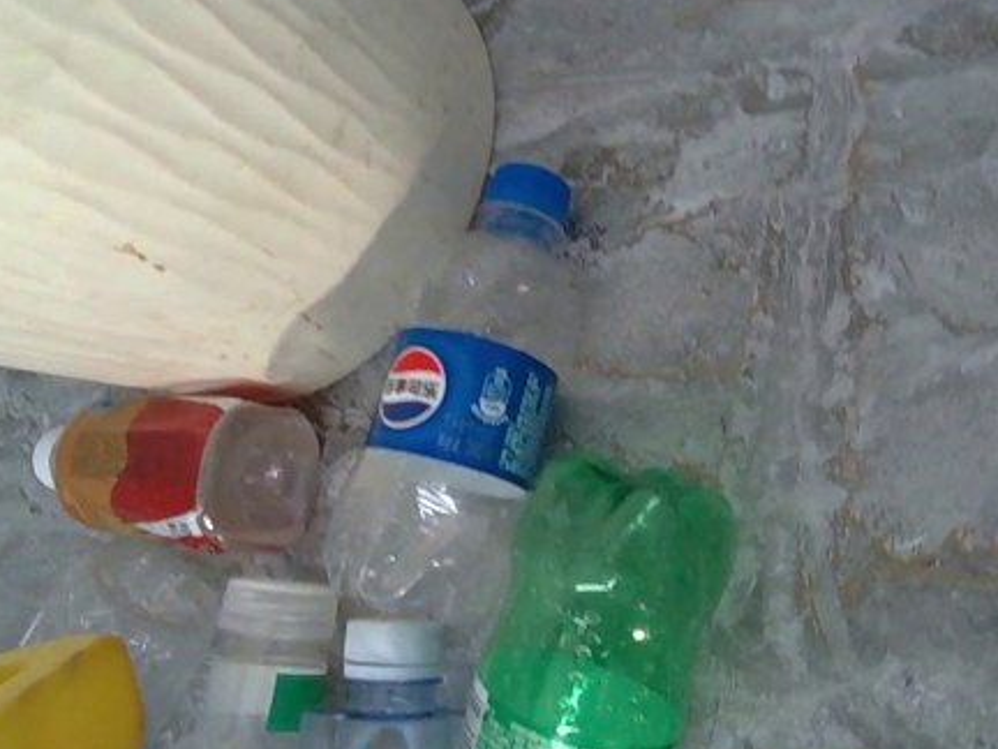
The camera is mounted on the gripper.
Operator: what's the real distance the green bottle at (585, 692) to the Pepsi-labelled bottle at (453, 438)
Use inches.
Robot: 3.3 inches
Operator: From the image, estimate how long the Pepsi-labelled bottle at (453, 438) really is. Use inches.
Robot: 6.3 inches
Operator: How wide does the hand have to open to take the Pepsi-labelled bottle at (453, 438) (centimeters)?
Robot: 5.3 centimeters
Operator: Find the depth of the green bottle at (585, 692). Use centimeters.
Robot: 23.4 centimeters
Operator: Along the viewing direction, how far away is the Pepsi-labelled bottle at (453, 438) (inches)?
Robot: 10.9 inches
